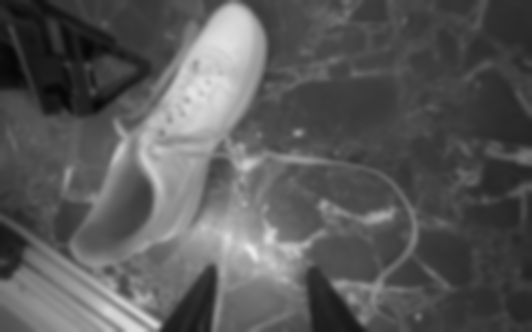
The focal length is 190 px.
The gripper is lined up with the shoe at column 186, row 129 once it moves 6.6 cm left and 3.8 cm up.
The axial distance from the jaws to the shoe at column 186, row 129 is 11.2 cm.
